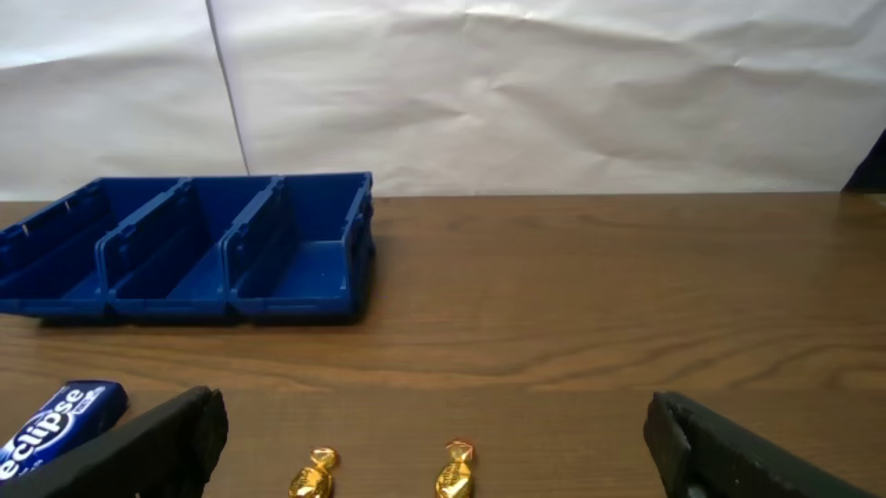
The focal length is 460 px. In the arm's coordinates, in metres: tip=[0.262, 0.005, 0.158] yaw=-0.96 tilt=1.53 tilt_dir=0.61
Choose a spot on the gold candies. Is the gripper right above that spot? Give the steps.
Gold candies: at (314, 475)
Going straight down, the gripper lands: below the image
Offset right in the image: about -0.080 m
Offset up in the image: about 0.089 m
Image right, in the arm's axes = (cos(yaw), sin(yaw)) = (cos(-0.96), sin(-0.96)) = (0.574, -0.819)
Image up, in the arm's axes = (-sin(yaw), cos(yaw)) = (0.819, 0.574)
Move = offset right * image right + offset up * image up = -0.080 * (0.574, -0.819) + 0.089 * (0.819, 0.574) = (0.027, 0.117) m
Target = tip + move = (0.262, 0.005) + (0.027, 0.117) = (0.289, 0.122) m
Distance to move = sqrt(0.027^2 + 0.117^2) = 0.120 m
Lined up (within 0.02 m)? 0.120 >= 0.02, so no
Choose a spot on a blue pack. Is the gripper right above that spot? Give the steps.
Blue pack: at (57, 423)
Going straight down, the gripper lands: below the image
Offset right in the image: about -0.239 m
Offset up in the image: about 0.108 m
Image right, in the arm's axes = (cos(yaw), sin(yaw)) = (cos(-0.96), sin(-0.96)) = (0.574, -0.819)
Image up, in the arm's axes = (-sin(yaw), cos(yaw)) = (0.819, 0.574)
Move = offset right * image right + offset up * image up = -0.239 * (0.574, -0.819) + 0.108 * (0.819, 0.574) = (-0.049, 0.258) m
Target = tip + move = (0.262, 0.005) + (-0.049, 0.258) = (0.213, 0.263) m
Distance to move = sqrt((-0.049)^2 + 0.258^2) = 0.263 m
Lined up (within 0.02 m)? 0.263 >= 0.02, so no
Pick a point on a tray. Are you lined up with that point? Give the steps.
Tray: at (194, 307)
Going straight down, the gripper lands: below the image
Offset right in the image: about -0.210 m
Offset up in the image: about 0.220 m
Image right, in the arm's axes = (cos(yaw), sin(yaw)) = (cos(-0.96), sin(-0.96)) = (0.574, -0.819)
Image up, in the arm's axes = (-sin(yaw), cos(yaw)) = (0.819, 0.574)
Move = offset right * image right + offset up * image up = -0.210 * (0.574, -0.819) + 0.220 * (0.819, 0.574) = (0.060, 0.298) m
Target = tip + move = (0.262, 0.005) + (0.060, 0.298) = (0.322, 0.303) m
Distance to move = sqrt(0.060^2 + 0.298^2) = 0.304 m
Lined up (within 0.02 m)? 0.304 >= 0.02, so no
